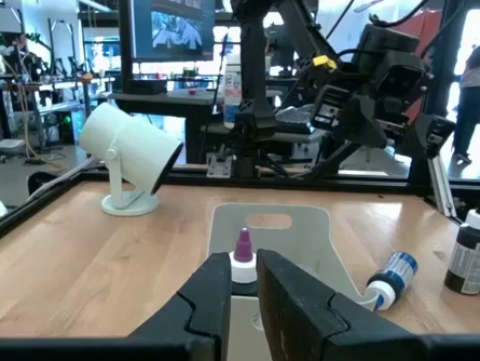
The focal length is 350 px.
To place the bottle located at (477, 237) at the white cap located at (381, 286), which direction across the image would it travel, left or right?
left
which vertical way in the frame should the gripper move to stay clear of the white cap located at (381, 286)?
up
